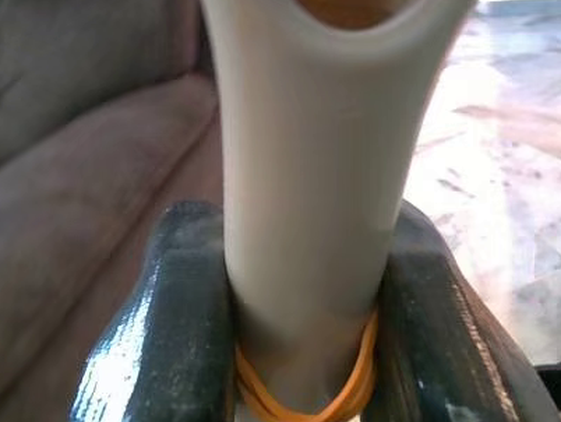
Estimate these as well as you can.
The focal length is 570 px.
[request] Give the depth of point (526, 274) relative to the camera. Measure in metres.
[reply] 1.280
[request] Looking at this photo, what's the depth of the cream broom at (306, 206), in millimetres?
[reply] 62
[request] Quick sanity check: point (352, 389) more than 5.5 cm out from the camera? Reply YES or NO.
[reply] YES.
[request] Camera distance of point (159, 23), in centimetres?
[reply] 88.3
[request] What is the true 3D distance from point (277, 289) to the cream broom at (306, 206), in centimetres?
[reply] 1.2
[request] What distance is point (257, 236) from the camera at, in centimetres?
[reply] 6.5
